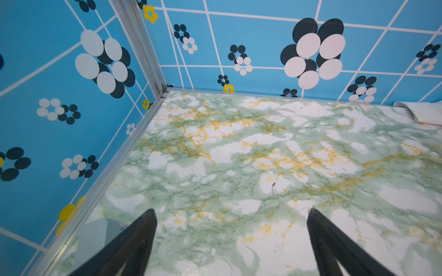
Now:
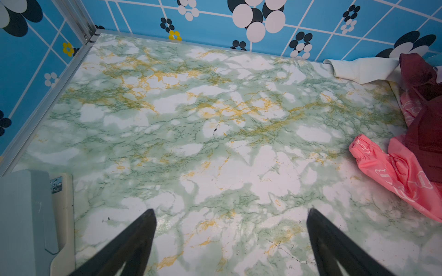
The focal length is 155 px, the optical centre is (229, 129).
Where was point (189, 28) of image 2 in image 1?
[242, 81]
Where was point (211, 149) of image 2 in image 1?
[271, 208]
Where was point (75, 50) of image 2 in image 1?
[150, 104]
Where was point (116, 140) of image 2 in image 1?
[175, 189]
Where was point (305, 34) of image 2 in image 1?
[367, 77]
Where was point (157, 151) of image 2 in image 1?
[213, 206]
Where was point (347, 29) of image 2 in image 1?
[424, 69]
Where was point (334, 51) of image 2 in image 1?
[408, 93]
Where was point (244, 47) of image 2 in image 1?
[295, 94]
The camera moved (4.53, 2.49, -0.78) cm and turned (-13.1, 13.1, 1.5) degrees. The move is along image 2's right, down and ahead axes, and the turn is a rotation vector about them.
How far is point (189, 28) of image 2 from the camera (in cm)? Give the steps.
In image 1: (242, 81)
Lens distortion: small, but non-square pixels can throw off triangulation
Depth ~ 43.7 cm
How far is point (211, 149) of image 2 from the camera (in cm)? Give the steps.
In image 1: (271, 208)
Lens distortion: small
With the camera's turn undone = (271, 208) rotated by (13.1, -13.1, -1.5) degrees = (234, 165)
Parallax in x = 234 - 211 = 23 px
Pixels from centre = 234 - 229 = 5 px
Depth = (focal length * move right - pixels from centre * move ahead) / parallax = (155 * 4.53 - 5 * (-0.78)) / 23 = (702.15 - (-3.9)) / 23 = 706.05 / 23 = 30.7 cm
